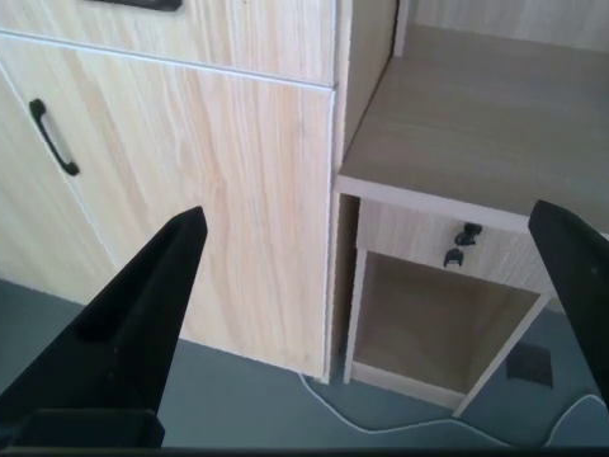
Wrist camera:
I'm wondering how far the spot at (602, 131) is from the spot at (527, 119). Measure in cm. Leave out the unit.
10.1

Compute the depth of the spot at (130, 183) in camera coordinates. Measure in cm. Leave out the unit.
68.1

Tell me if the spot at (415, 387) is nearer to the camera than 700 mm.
Nope.

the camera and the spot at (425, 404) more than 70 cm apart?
Yep.

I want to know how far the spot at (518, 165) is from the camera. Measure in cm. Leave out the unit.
51.7

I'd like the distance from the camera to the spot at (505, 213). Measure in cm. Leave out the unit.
46.8

